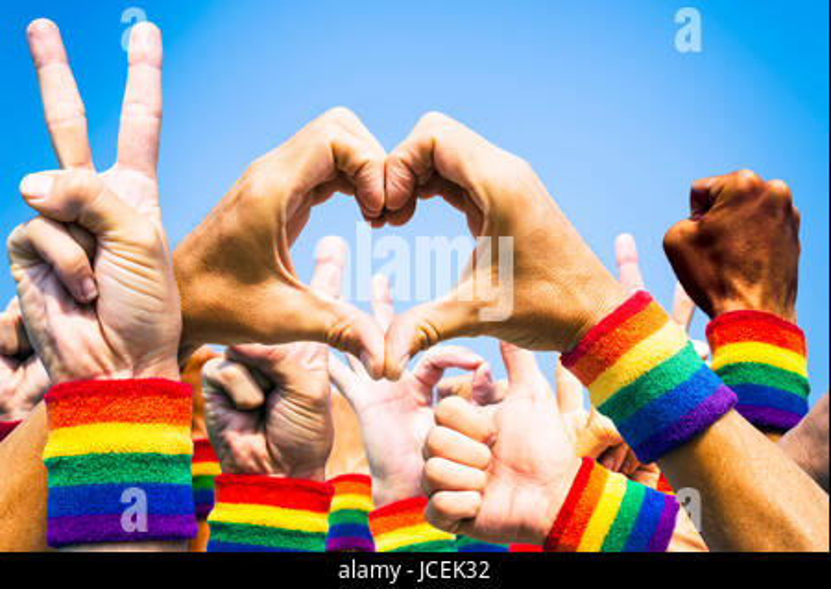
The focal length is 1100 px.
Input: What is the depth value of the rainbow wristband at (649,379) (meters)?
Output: Around 0.568 m.
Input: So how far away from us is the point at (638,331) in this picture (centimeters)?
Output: I'd say 57.6 cm.
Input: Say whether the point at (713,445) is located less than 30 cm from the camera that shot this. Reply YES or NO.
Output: NO
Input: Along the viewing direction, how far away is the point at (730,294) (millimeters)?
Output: It's 747 mm away.
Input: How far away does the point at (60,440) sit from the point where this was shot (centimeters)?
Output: Maybe 56.6 cm.
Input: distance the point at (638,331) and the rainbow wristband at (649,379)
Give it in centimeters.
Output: Close to 2.6 cm.
